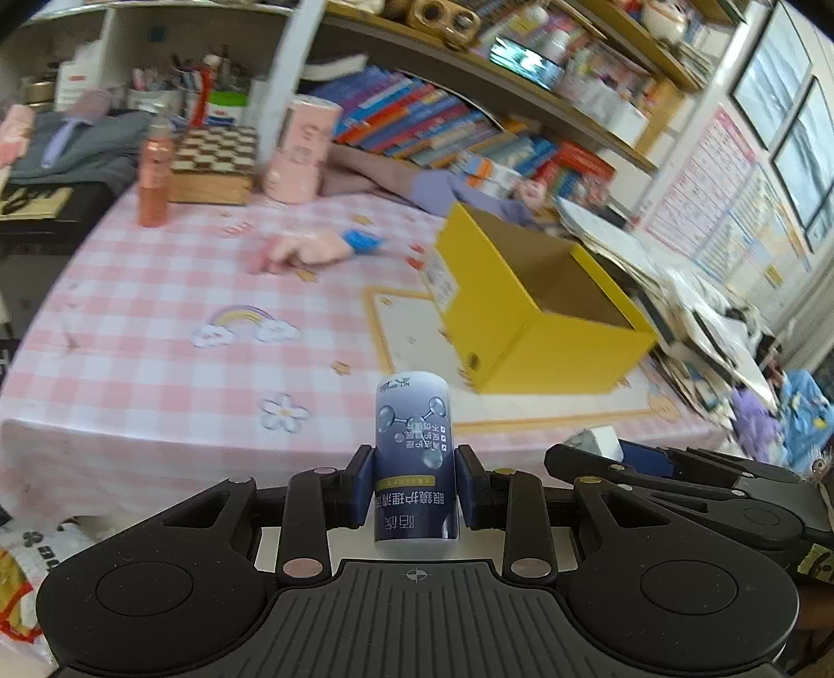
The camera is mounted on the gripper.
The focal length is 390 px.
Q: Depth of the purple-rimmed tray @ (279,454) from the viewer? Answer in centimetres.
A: not in this picture
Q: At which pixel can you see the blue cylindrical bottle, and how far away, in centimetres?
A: (415,459), 12.9 cm
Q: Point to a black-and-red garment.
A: no black-and-red garment in this image
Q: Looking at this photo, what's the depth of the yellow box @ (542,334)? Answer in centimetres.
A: 35.0 cm
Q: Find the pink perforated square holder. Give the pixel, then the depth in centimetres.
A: no pink perforated square holder in this image
